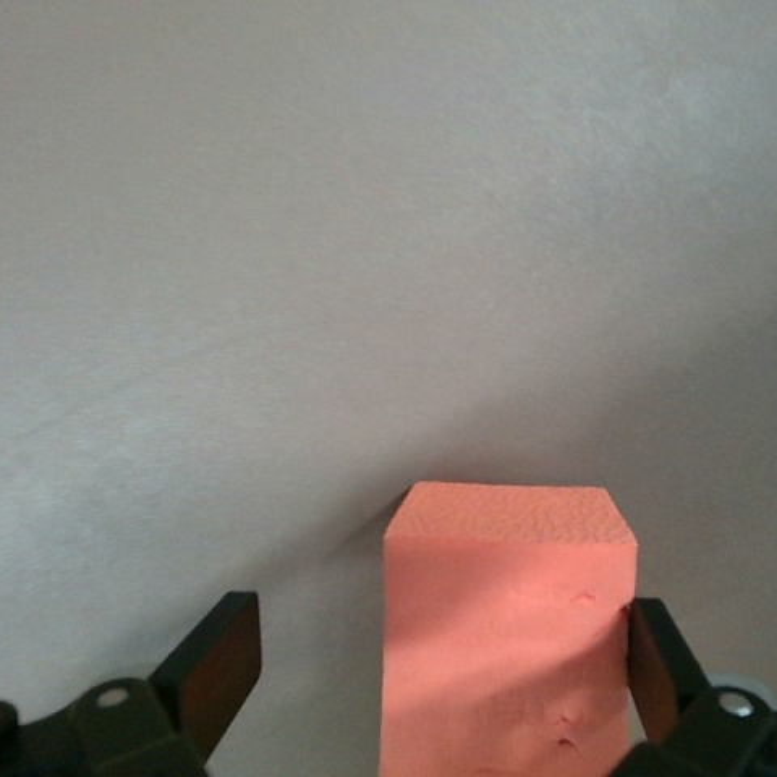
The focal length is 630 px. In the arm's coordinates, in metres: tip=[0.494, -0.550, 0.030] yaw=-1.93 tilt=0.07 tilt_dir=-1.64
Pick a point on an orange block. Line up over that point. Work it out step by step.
Orange block: pixel (510, 622)
Where the gripper would land: (444, 632)
Offset right in the picture ~ 0.015 m
Offset up in the picture ~ 0.010 m
Picture right, in the arm's axes = (cos(yaw), sin(yaw)) = (cos(-1.93), sin(-1.93)) = (-0.352, -0.936)
Picture up, in the arm's axes = (-sin(yaw), cos(yaw)) = (0.936, -0.352)
Move = offset right * picture right + offset up * picture up = 0.015 * (-0.352, -0.936) + 0.010 * (0.936, -0.352) = (0.004, -0.018) m
Goal = tip + move = (0.494, -0.550) + (0.004, -0.018) = (0.498, -0.568) m
Length of the move = sqrt(0.004**2 + (-0.018)**2) = 0.018 m
Lined up before moving (within 0.02 m)? 0.018 < 0.02, so yes
